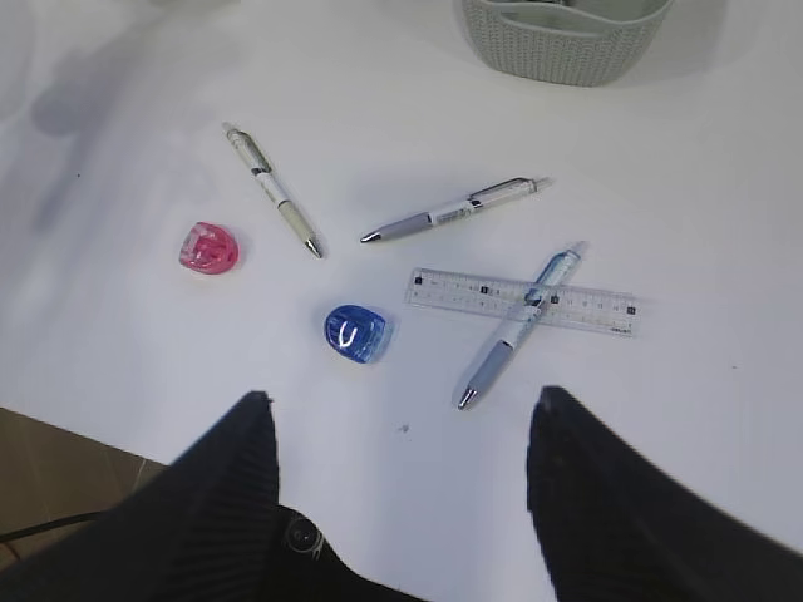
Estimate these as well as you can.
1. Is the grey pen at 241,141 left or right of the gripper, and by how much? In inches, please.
4.7 inches to the left.
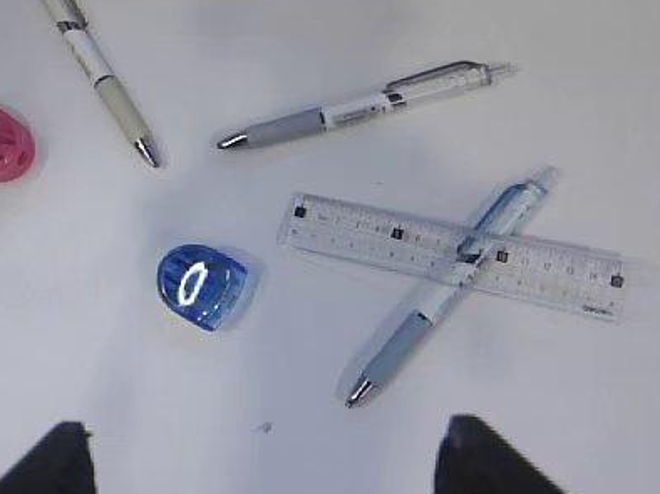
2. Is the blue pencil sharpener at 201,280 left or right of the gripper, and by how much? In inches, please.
0.9 inches to the left.
